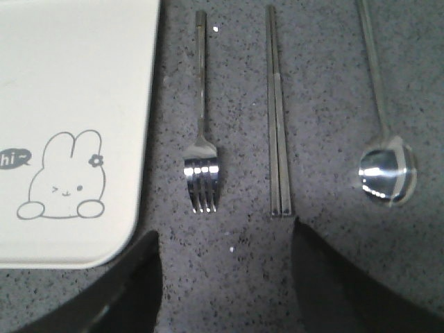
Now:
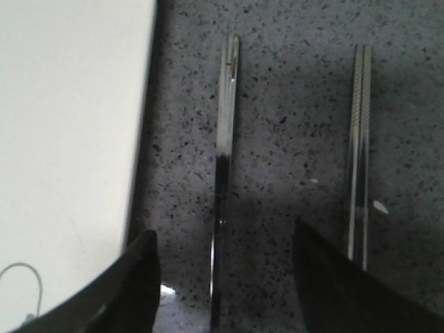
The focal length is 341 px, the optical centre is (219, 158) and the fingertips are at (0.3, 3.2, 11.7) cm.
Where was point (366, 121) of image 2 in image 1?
[275, 37]
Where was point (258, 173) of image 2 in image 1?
[221, 70]
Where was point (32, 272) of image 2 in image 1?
[97, 134]
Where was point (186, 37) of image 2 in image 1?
[177, 16]
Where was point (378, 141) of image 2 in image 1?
[283, 46]
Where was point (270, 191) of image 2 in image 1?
[228, 77]
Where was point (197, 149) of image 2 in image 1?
[186, 64]
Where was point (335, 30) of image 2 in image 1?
[255, 2]
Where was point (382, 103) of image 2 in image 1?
[283, 29]
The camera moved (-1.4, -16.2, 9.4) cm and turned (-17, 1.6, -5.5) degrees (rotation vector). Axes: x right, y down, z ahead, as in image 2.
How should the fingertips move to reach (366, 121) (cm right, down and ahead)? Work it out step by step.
Match in image 1: (275, 37)
Lens distortion: small
Corrected for the turn = (275, 37) rotated by (17, -1.6, 5.5) degrees = (292, -86)
Disparity in y = -86 - 121 = -207 px
Pixels from centre = -86 - 158 = -244 px
Depth = (focal length * move down - pixels from centre * move ahead) / disparity = (341 * (-16.2) - (-244) * 9.4) / (-207) = (-5524.2 - (-2293.6)) / (-207) = -3230.6 / (-207) = 15.6 cm
Right of the camera = (x - centre x) * depth / focal length = (366 - 219) * 15.6 / 341 = 6.7 cm
Down from the camera = (y - centre y) * depth / focal length = (121 - 158) * 15.6 / 341 = -1.7 cm
Offset = (right, down, depth) - fingertips = (6.7, -1.7, 15.6) - (0.3, 3.2, 11.7) = (6.4, -4.9, 3.9) cm
If I closed now, would that point be between the fingertips? no
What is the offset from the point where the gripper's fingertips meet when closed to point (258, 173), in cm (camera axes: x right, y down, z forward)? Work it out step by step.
Match in image 1: (221, 70)
Lens distortion: small
Corrected for the turn = (221, 70) rotated by (17, -1.6, 5.5) degrees = (226, -50)
Disparity in y = -50 - 173 = -223 px
Pixels from centre = -50 - 158 = -208 px
Depth = (focal length * move down - pixels from centre * move ahead) / disparity = (341 * (-16.2) - (-208) * 9.4) / (-223) = (-5524.2 - (-1955.2)) / (-223) = -3569 / (-223) = 16.0 cm
Right of the camera = (x - centre x) * depth / focal length = (258 - 219) * 16.0 / 341 = 1.8 cm
Down from the camera = (y - centre y) * depth / focal length = (173 - 158) * 16.0 / 341 = 0.7 cm
Offset = (right, down, depth) - fingertips = (1.8, 0.7, 16.0) - (0.3, 3.2, 11.7) = (1.5, -2.5, 4.3) cm
If I closed now, would that point be between the fingertips? no
